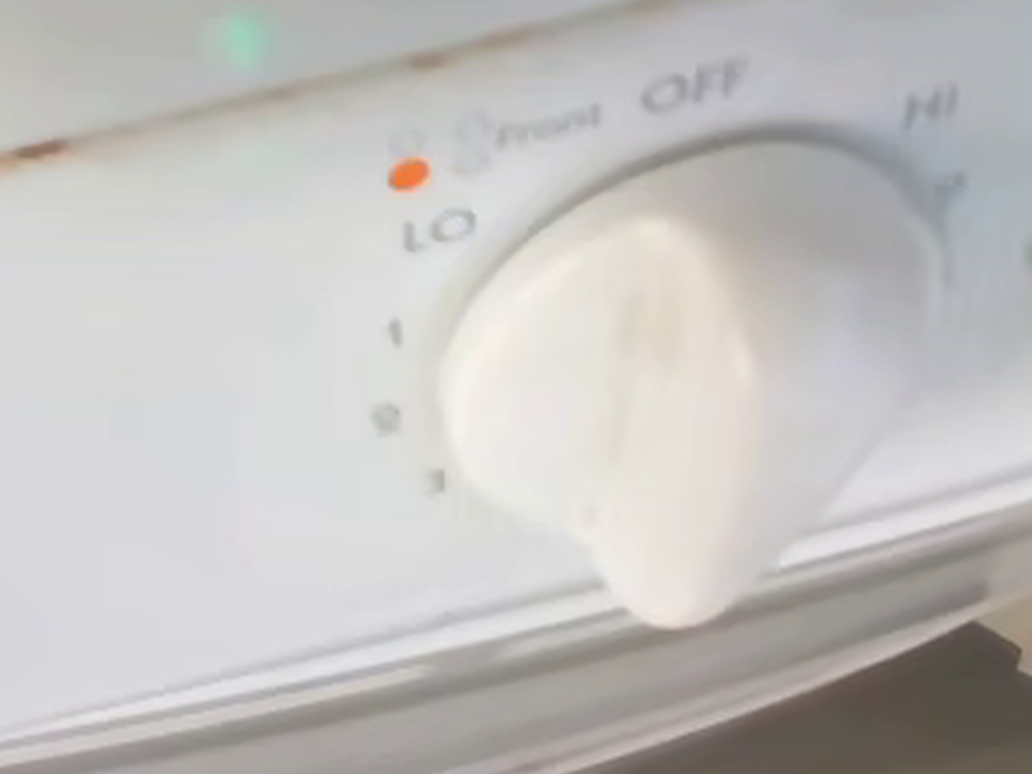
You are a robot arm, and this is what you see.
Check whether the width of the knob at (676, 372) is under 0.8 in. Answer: No.
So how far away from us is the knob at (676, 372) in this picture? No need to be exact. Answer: 0.19 m or so.
